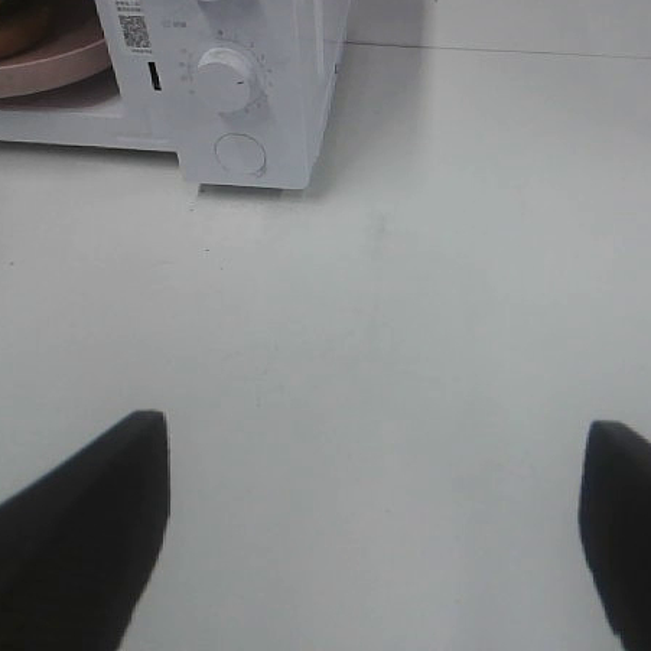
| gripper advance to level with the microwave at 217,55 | 35 centimetres |
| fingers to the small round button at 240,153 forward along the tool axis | 39 centimetres |
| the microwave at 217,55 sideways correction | Left: 9 centimetres |
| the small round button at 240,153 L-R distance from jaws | Left: 9 centimetres |
